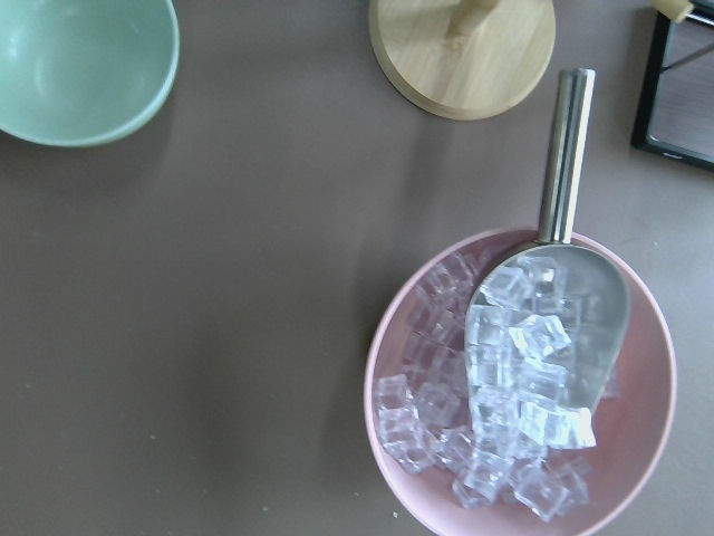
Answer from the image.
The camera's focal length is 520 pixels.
the point at <341, 121> distance from lens:
39 cm.
the point at <282, 442> camera range:
38 cm.
distance camera to the point at <141, 25>:
34 cm.
depth at the point at <3, 266>:
35 cm.
